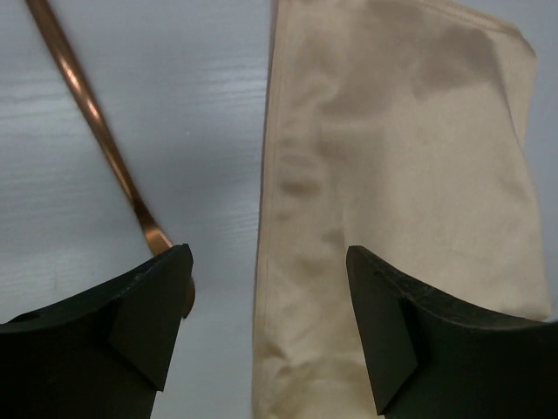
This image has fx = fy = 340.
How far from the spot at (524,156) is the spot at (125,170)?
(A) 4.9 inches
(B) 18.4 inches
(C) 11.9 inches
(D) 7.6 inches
C
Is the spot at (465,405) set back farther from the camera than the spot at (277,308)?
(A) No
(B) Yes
A
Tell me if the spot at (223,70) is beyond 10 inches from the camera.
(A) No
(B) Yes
A
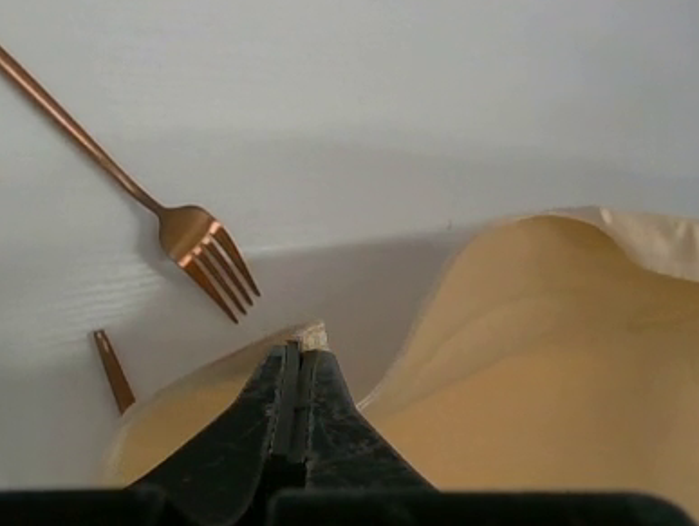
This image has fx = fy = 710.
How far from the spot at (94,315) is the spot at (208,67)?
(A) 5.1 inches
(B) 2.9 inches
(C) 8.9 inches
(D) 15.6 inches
A
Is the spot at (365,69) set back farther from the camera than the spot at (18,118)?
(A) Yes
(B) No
A
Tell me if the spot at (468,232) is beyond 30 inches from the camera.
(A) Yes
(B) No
B
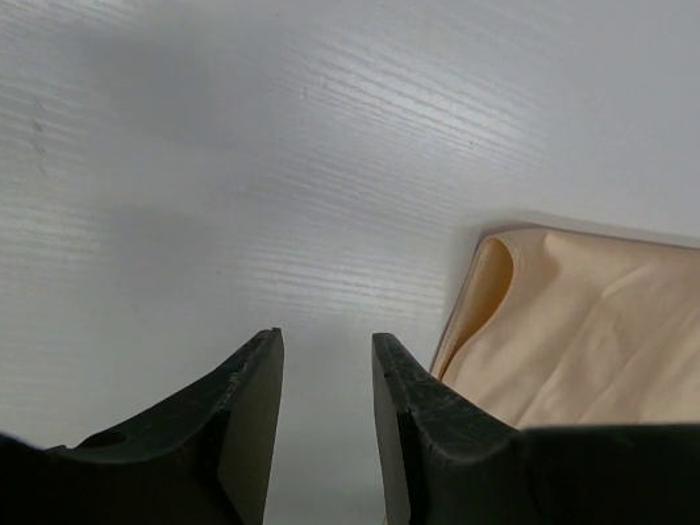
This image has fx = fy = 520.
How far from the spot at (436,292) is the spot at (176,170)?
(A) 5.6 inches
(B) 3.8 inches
A
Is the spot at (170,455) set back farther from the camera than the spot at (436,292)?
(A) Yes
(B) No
B
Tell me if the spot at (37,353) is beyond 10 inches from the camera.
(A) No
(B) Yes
A
